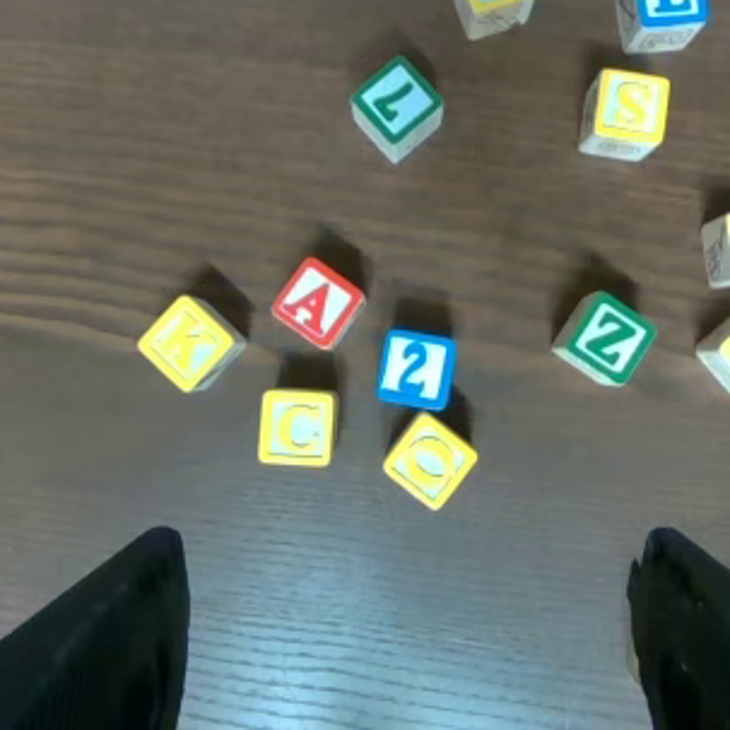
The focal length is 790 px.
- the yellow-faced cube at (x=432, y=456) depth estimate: 32.4 cm
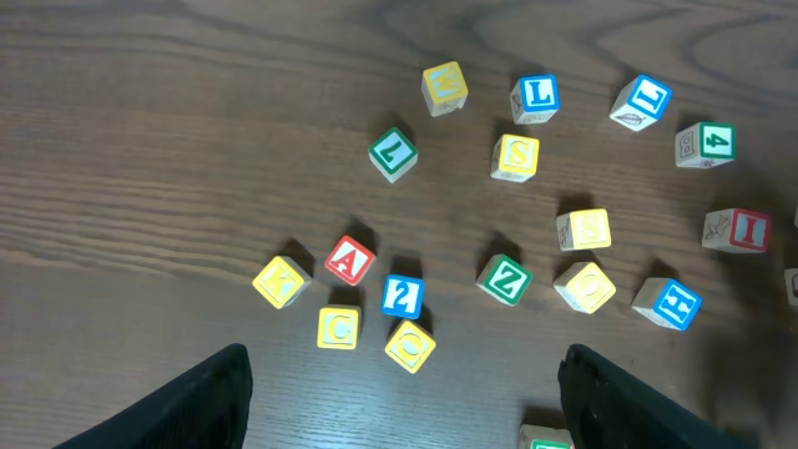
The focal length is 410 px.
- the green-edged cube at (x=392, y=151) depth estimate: 32.5 cm
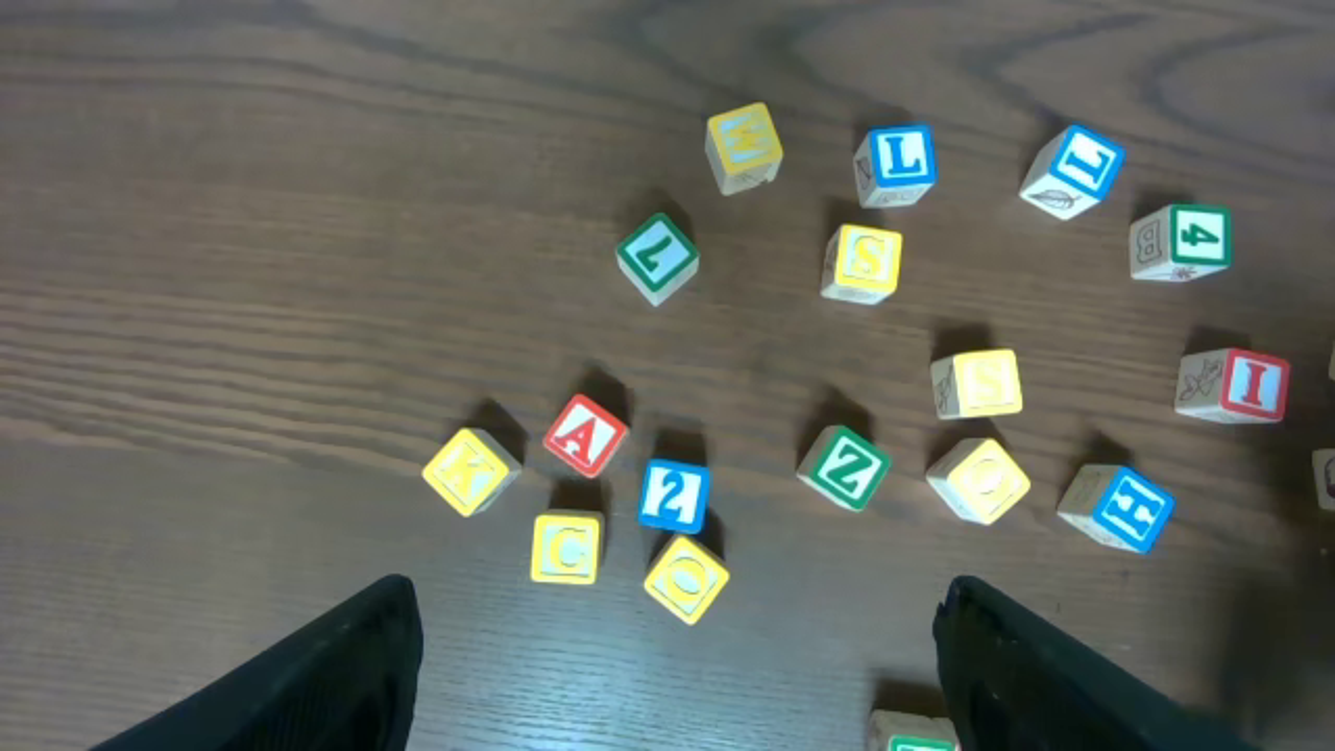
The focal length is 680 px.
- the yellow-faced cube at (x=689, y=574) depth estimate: 30.9 cm
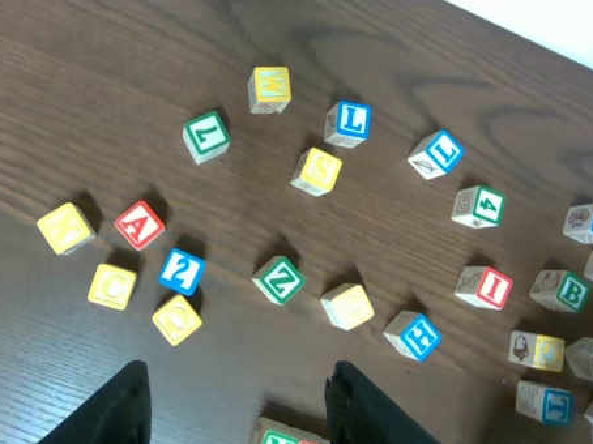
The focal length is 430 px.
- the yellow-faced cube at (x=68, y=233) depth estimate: 32.6 cm
